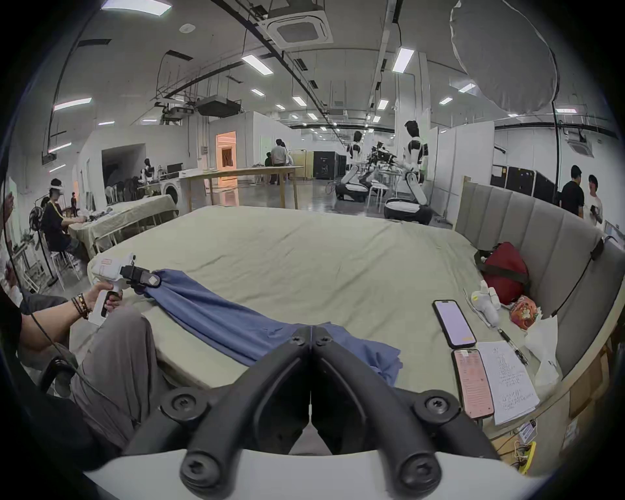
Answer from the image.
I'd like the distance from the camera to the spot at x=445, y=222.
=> 2.79 m
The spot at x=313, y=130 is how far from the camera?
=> 7.18 m
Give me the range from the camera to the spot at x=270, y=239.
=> 0.78 m
